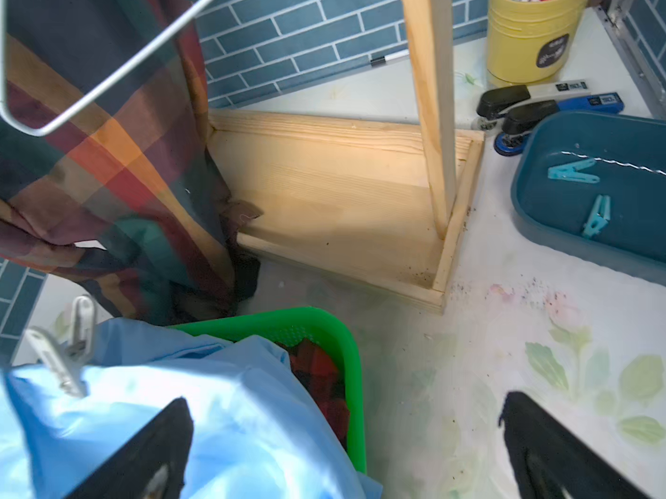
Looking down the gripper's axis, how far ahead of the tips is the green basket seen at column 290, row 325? 21.9 centimetres
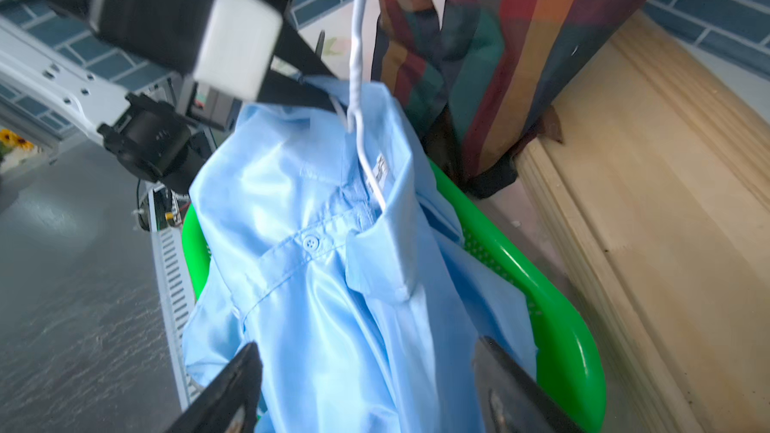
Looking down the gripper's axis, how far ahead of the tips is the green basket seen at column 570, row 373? 7.2 centimetres
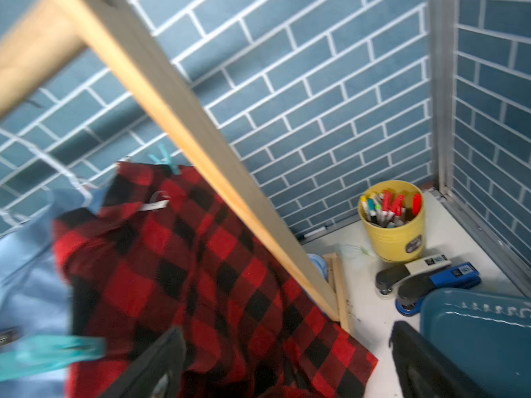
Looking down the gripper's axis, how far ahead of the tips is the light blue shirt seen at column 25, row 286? 12.2 centimetres
